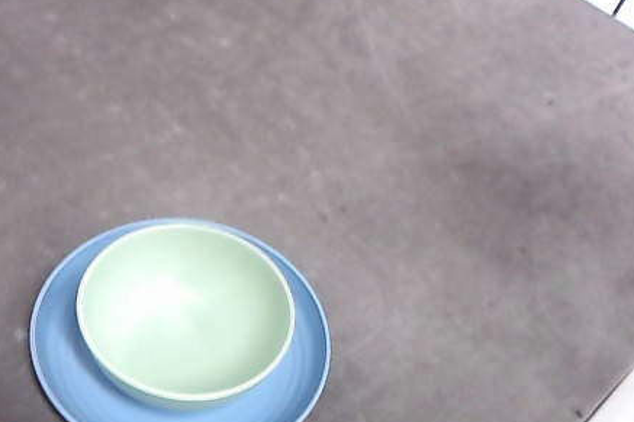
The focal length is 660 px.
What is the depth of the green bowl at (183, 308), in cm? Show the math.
True size ≈ 14.0 cm
Opposite edges: (94, 358), (275, 268)
Size in pixels = √((275 - 94)² + (358 - 268)²) = 202 px
Distance = focal length × true size / size in pixels = 660 × 14.0 / 202 = 45.7 cm
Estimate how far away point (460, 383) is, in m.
0.488
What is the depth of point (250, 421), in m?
0.433
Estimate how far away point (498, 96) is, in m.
0.741
